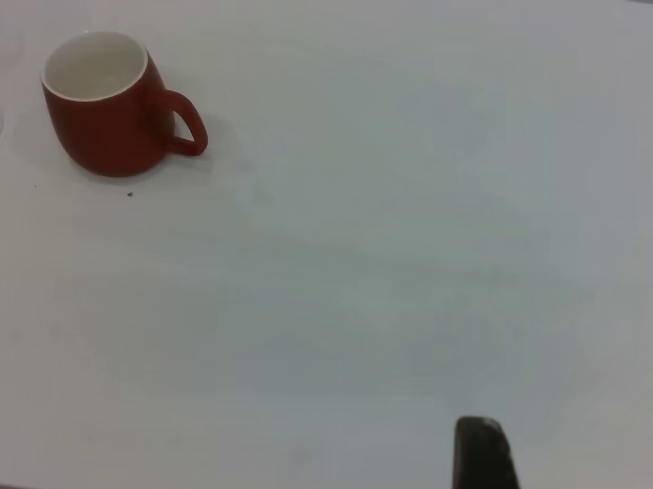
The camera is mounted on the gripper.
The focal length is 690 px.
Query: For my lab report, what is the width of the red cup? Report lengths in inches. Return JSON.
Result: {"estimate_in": 3.5}
